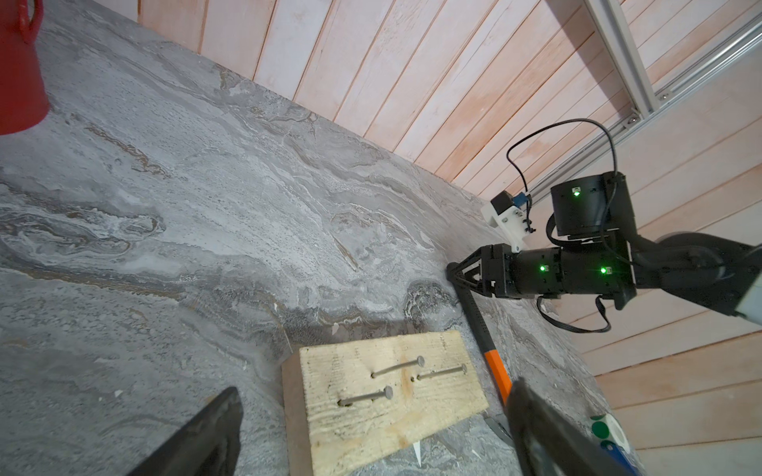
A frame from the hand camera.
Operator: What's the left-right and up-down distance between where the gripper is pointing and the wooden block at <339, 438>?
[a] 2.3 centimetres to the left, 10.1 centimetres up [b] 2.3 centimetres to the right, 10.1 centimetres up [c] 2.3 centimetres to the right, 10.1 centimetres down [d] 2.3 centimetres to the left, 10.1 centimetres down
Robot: d
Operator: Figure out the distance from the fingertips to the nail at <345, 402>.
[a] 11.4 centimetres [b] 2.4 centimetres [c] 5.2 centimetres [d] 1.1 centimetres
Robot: a
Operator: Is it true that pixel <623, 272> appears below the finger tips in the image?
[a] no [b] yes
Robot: a
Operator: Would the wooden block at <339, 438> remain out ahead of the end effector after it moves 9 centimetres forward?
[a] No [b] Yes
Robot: a
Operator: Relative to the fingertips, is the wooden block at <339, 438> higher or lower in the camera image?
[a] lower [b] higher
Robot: a
